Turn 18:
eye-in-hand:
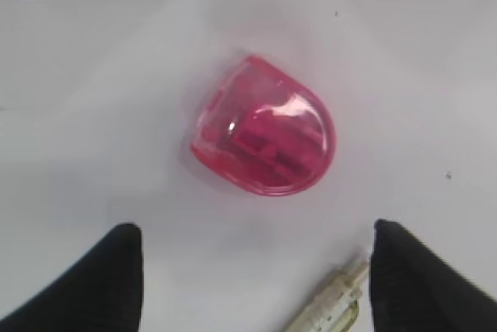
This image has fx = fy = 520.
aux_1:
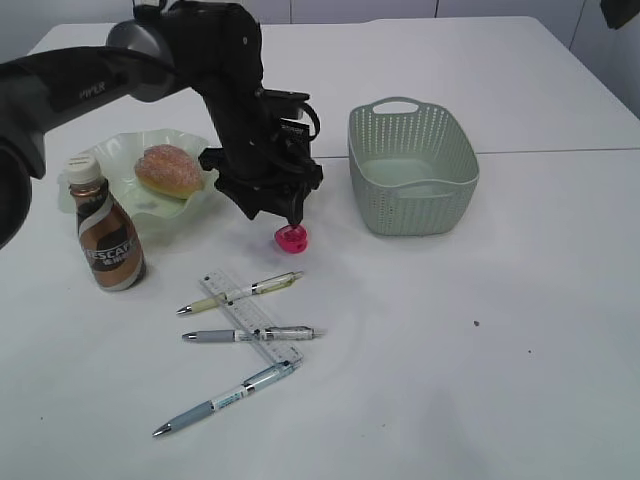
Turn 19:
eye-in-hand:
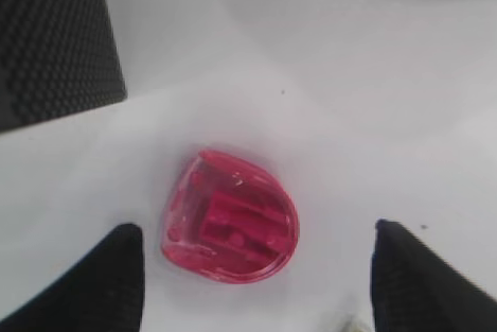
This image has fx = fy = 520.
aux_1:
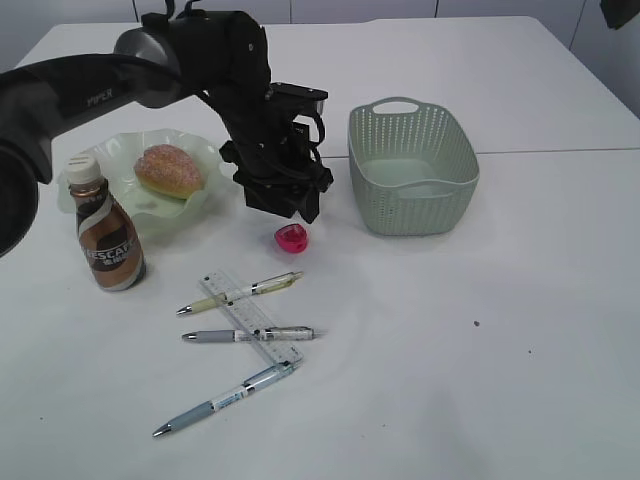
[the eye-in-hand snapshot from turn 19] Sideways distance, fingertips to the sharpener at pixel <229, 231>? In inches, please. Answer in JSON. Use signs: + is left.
{"left_in": 0.3}

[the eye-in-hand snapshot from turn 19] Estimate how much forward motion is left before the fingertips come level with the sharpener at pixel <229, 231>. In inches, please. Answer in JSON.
{"answer_in": 1.3}

